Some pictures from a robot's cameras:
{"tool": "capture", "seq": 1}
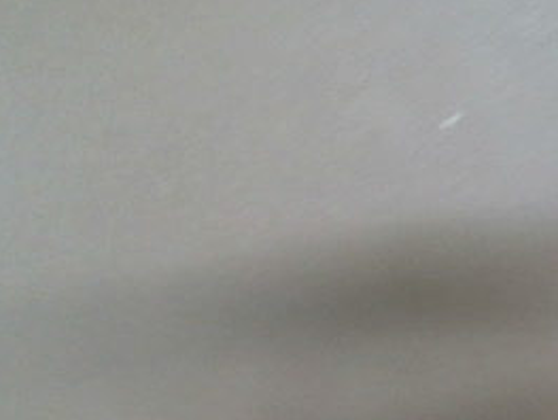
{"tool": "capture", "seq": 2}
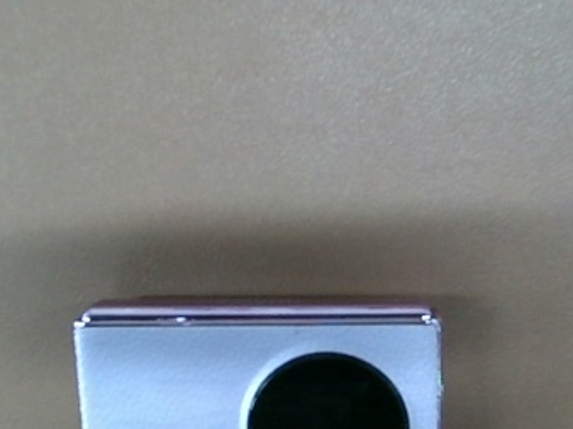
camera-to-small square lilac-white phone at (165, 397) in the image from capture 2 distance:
132 mm
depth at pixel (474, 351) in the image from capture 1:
242 mm
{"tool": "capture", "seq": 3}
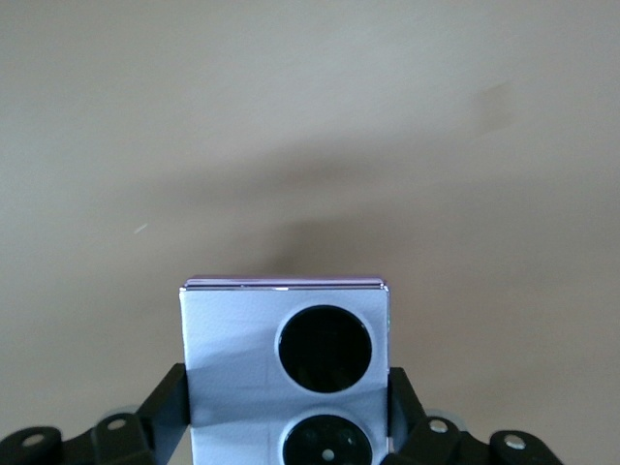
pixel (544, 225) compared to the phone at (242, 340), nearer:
the phone at (242, 340)
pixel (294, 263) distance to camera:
302 mm
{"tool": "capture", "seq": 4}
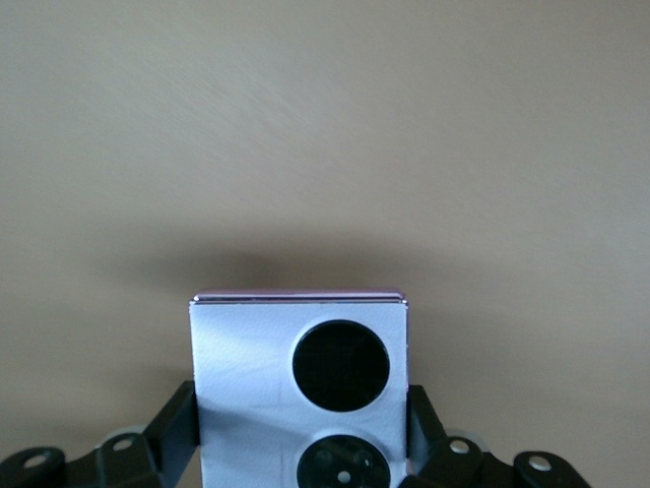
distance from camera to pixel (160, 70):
177 mm
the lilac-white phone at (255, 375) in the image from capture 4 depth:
135 mm
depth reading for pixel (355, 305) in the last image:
132 mm
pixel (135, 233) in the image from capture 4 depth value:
186 mm
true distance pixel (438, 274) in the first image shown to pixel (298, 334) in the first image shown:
48 mm
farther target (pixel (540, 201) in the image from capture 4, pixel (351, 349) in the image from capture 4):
pixel (540, 201) in the image from capture 4
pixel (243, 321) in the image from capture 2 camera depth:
130 mm
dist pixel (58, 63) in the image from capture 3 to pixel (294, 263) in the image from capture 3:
220 mm
